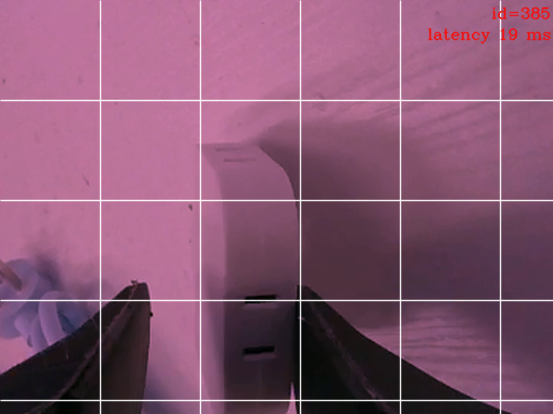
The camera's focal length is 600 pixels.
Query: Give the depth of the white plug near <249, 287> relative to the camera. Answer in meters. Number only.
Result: 0.133
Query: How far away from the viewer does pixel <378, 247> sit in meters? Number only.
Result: 0.155
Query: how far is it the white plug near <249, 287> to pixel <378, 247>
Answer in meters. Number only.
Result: 0.040
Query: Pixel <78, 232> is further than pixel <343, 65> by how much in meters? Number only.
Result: 0.104
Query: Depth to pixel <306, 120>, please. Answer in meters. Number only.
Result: 0.161
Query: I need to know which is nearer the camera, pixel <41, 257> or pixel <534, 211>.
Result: pixel <534, 211>
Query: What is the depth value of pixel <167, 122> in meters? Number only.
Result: 0.198
